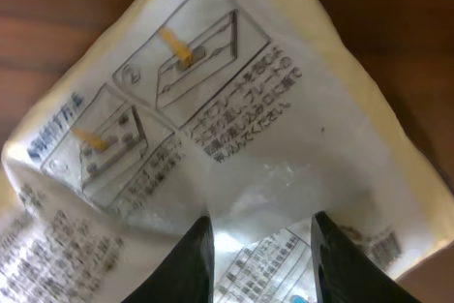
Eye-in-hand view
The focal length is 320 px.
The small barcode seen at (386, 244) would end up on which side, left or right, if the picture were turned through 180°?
left
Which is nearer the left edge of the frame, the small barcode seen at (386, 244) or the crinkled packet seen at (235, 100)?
the crinkled packet
